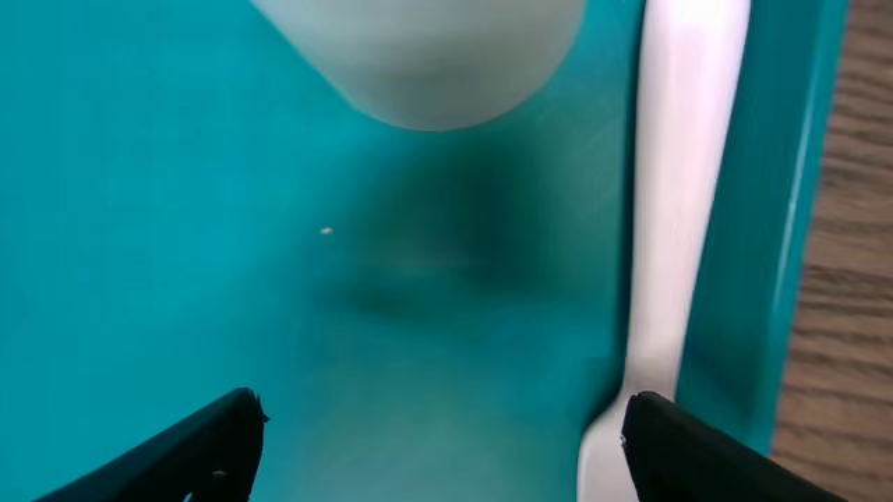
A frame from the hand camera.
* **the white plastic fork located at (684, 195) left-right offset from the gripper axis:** Right: 2.2 inches.
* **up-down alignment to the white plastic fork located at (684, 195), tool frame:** Up: 1.5 inches.
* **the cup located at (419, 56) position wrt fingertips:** Left: 0.2 inches / up: 2.7 inches / forward: 2.1 inches.
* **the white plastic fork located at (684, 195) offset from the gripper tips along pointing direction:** 1.1 inches.
